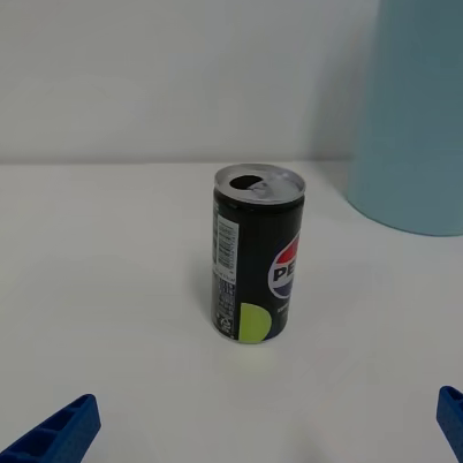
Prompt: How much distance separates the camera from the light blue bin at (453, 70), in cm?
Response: 35.3 centimeters.

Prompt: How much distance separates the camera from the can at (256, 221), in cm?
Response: 24.5 centimeters.

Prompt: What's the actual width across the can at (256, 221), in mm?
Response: 49 millimeters.

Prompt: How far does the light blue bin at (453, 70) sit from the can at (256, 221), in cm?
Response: 22.8 centimeters.

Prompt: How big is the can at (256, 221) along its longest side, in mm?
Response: 113 millimeters.

